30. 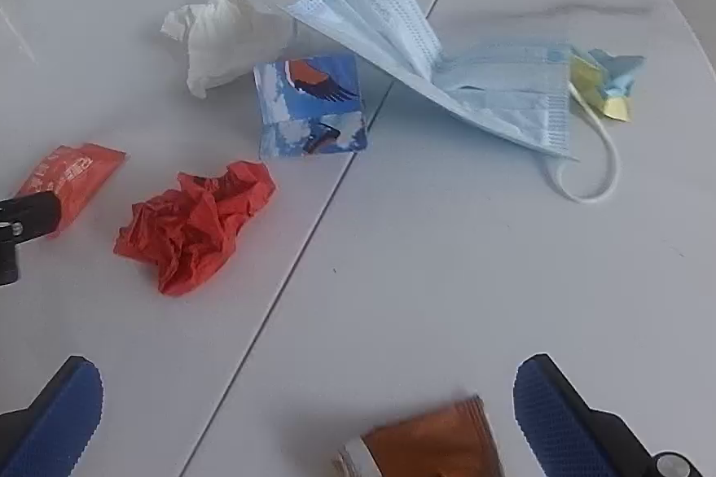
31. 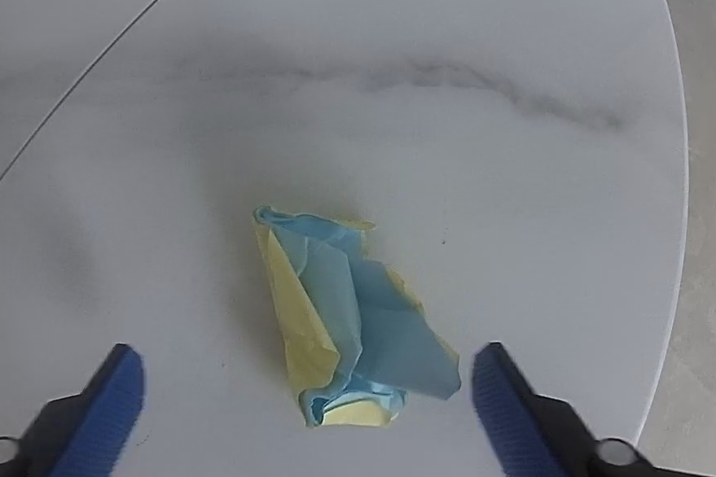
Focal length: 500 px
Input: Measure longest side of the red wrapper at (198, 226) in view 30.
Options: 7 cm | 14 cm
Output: 7 cm
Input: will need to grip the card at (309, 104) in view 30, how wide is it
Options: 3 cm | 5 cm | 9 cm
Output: 5 cm
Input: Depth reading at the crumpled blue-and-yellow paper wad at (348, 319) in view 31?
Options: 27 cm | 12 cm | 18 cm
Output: 12 cm
